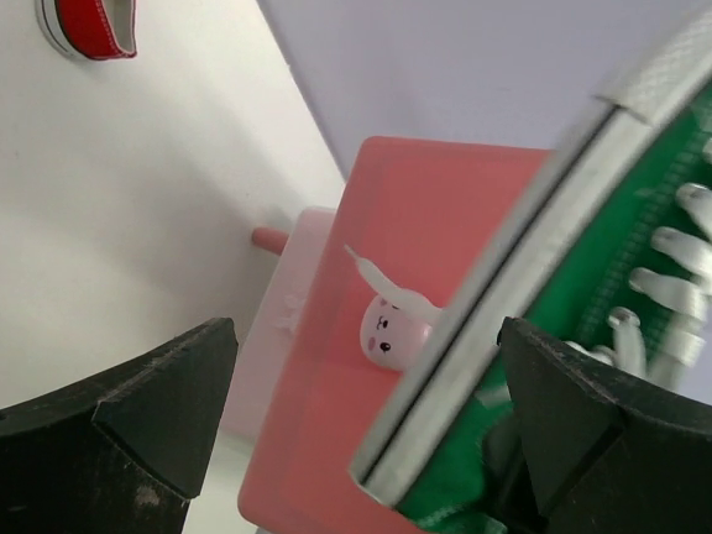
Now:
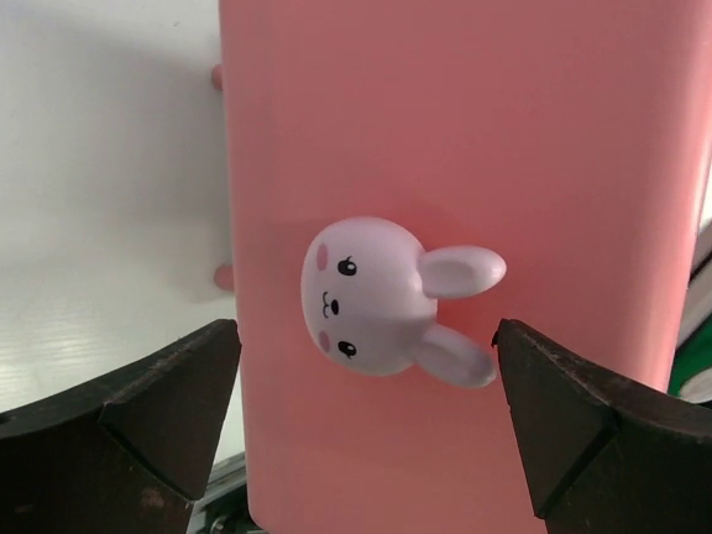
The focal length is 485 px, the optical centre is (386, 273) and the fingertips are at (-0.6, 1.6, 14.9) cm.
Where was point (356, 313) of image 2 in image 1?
[397, 329]
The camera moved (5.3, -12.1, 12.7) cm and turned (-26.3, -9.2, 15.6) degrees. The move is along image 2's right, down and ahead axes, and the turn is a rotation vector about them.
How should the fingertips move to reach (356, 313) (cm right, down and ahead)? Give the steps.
Same point in image 1: (397, 329)
Lens distortion: small
With the camera's turn undone = (397, 329) rotated by (26.3, 9.2, -15.6) degrees = (463, 83)
Disparity in y = 83 − 313 = -230 px
Pixels from centre = 83 − 273 = -190 px
Depth = (focal length × move down − pixels from centre × move ahead) / disparity = (485 × (-12.1) − (-190) × 12.7) / (-230) = (-5868.5 − (-2413)) / (-230) = -3455.5 / (-230) = 15.0 cm
Right of the camera = (x − centre x) × depth / focal length = (356 − 386) × 15.0 / 485 = -0.9 cm
Down from the camera = (y − centre y) × depth / focal length = (313 − 273) × 15.0 / 485 = 1.2 cm
Offset = (right, down, depth) − fingertips = (-0.9, 1.2, 15.0) − (-0.6, 1.6, 14.9) = (-0.3, -0.4, 0.1) cm
Between the fingers? yes
